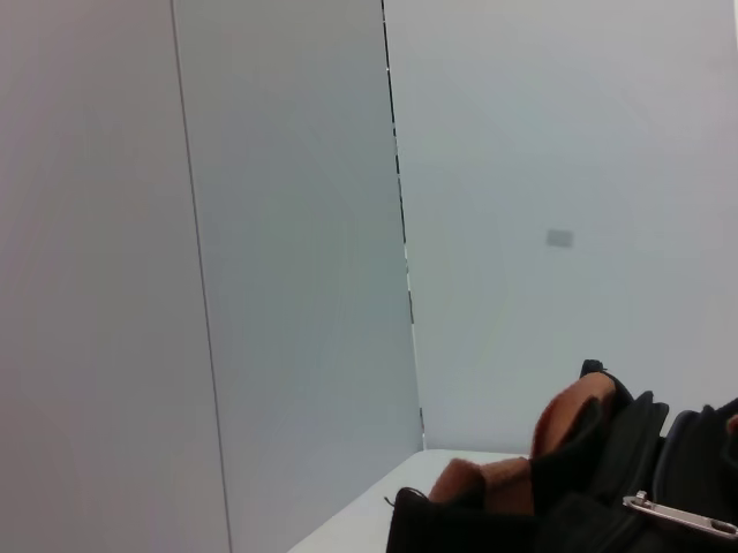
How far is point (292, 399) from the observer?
69.4 cm

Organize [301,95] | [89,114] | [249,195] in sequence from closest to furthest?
[89,114] → [249,195] → [301,95]

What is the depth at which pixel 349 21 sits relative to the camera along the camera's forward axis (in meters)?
0.845

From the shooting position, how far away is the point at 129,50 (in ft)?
1.747

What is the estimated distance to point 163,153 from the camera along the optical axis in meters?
0.556

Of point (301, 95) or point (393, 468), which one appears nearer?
point (301, 95)

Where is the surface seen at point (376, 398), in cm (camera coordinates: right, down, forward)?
(1.8, 14.4, 85.1)

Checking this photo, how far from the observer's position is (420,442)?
95.7 centimetres

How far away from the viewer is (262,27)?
0.688m

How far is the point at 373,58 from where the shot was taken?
89.2 cm

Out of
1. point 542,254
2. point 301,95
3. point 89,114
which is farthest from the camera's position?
point 542,254

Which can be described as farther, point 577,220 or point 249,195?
point 577,220

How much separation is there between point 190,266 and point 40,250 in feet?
0.457

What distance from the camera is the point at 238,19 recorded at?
65.4 centimetres

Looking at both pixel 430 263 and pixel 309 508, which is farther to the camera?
pixel 430 263

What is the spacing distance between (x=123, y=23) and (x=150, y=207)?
13.8 centimetres

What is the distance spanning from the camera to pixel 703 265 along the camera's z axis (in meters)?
0.791

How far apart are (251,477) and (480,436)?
388 mm

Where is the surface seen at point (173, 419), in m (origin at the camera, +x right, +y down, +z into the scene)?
(-0.146, 0.109, 0.547)

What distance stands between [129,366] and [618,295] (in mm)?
571

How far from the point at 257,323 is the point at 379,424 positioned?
27.1cm

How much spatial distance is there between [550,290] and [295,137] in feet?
1.207

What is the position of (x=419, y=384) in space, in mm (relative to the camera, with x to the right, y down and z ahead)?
(78, 142, 953)
